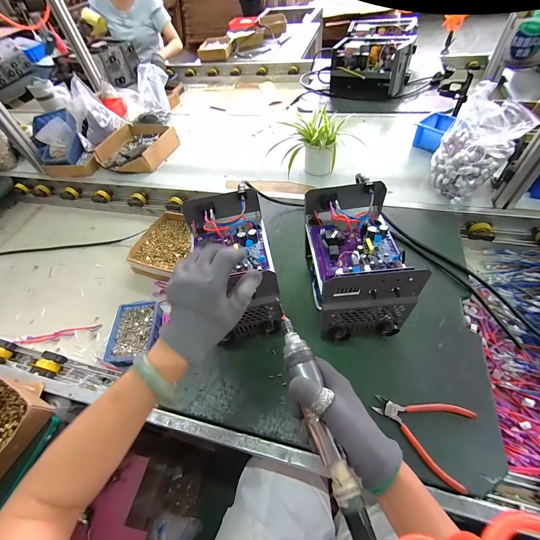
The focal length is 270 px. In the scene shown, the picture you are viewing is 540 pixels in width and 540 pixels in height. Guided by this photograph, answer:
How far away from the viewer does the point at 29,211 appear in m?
1.027

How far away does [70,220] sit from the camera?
96.9 cm

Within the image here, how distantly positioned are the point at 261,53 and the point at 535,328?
181.7 cm

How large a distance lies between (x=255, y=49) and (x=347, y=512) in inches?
81.66

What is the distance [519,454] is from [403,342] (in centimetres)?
23.6

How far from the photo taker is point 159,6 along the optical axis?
63.38 inches

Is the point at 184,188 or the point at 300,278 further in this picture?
the point at 184,188

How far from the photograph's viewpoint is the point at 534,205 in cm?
70.0

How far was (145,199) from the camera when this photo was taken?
0.943m

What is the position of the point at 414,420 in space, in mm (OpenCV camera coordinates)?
(251, 261, 478)

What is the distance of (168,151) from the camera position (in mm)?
1016

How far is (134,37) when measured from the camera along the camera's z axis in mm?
1678

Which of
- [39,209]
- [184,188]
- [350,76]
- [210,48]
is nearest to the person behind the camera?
[184,188]

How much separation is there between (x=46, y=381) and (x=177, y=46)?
6.739ft

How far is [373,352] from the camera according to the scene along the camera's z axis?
50.9 centimetres

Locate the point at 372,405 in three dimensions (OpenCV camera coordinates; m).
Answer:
(0.170, 0.226, 0.457)

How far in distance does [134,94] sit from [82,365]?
3.867 ft

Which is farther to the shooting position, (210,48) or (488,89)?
(210,48)

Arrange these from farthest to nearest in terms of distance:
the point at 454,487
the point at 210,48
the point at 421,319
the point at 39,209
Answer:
the point at 210,48 > the point at 39,209 > the point at 421,319 > the point at 454,487

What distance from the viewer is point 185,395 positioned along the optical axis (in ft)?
1.637

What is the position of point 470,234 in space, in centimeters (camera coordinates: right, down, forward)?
(51.5, -9.1, 70.8)

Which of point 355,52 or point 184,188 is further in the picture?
point 355,52

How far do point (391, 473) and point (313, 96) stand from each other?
1.300 meters
